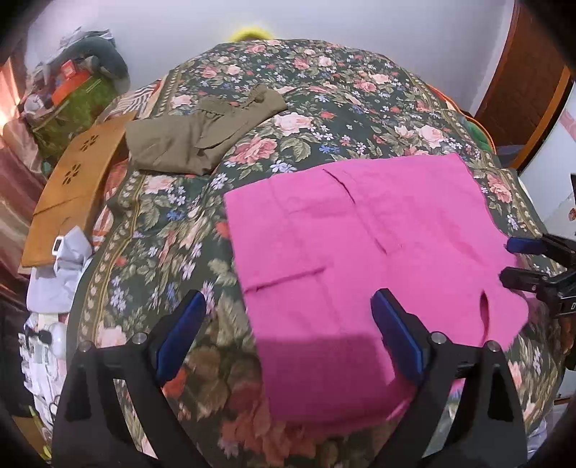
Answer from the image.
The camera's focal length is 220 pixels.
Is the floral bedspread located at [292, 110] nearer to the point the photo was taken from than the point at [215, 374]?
No
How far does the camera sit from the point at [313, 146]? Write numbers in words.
Twenty-six centimetres
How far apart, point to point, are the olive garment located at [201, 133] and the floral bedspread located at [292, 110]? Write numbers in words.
Nineteen centimetres
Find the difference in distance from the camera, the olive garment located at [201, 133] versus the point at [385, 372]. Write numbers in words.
Twenty-nine centimetres
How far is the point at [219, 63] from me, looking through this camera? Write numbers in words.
Forty-eight centimetres
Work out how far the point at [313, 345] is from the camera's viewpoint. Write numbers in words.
Ten centimetres
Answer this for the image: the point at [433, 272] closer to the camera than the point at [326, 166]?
Yes
